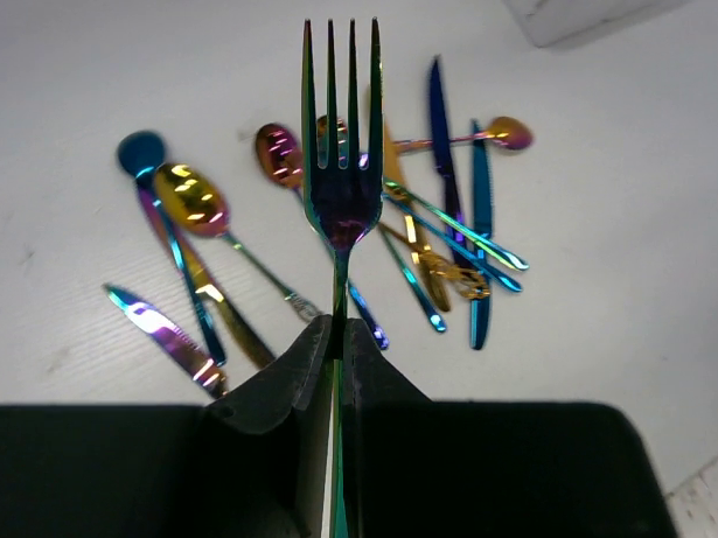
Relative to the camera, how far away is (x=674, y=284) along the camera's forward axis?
42.6cm

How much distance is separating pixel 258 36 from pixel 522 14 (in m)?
0.26

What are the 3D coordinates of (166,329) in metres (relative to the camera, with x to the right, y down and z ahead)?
(-0.147, 0.046, 0.346)

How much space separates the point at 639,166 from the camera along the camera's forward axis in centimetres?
45.1

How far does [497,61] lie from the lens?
45.4cm

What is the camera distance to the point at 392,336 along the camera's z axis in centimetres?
37.3

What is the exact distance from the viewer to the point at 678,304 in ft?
1.38

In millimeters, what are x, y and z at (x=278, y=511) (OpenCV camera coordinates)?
(-12, 38, 70)

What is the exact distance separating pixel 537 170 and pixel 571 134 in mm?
58

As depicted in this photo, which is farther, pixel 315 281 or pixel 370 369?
pixel 315 281

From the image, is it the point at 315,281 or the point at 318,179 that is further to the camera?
the point at 315,281

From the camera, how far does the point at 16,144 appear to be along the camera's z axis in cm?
36.2

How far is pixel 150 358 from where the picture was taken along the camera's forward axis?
1.117 ft

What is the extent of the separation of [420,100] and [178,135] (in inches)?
8.67

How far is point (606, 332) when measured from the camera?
0.40 metres

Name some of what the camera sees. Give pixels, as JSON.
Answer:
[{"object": "fork", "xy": [341, 163]}]

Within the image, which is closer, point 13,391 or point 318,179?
point 318,179

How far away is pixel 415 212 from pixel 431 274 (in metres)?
0.06
